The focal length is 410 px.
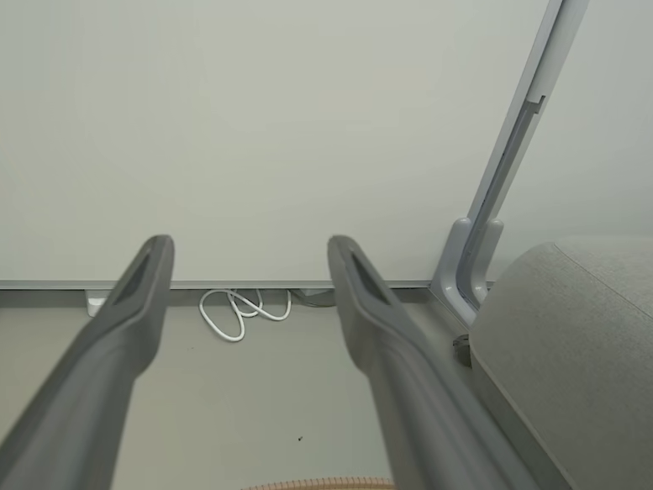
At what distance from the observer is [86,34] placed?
1.712 feet

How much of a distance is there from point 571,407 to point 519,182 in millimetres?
490

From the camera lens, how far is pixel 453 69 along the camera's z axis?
0.723 meters

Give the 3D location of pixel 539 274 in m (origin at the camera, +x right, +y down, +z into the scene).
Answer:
(0.300, 0.040, 0.634)

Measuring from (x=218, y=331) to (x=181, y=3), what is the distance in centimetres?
57.9

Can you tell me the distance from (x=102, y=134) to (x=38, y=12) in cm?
18.8

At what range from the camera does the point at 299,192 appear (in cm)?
76.1

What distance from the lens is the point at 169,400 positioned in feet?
2.127

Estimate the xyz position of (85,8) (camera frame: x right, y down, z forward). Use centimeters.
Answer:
(-33.4, -33.1, 50.6)

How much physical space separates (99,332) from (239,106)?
62.8cm

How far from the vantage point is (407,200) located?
33.14 inches

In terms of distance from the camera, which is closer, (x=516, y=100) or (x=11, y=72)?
(x=11, y=72)

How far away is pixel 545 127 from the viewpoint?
843mm

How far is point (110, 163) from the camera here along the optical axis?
62.7cm

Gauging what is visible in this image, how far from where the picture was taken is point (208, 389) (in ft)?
2.251

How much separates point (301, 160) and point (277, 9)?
0.814 ft

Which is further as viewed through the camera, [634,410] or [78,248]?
[78,248]

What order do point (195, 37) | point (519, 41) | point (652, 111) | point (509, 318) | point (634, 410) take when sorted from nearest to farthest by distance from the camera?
point (634, 410), point (195, 37), point (509, 318), point (519, 41), point (652, 111)

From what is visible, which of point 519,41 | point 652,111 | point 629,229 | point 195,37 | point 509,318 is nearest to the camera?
point 195,37

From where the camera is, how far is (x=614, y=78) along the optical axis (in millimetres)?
823

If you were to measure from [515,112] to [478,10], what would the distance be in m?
0.212

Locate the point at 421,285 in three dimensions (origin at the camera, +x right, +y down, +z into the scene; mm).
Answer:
(213, 90, 984)

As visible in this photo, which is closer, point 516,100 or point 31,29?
point 31,29
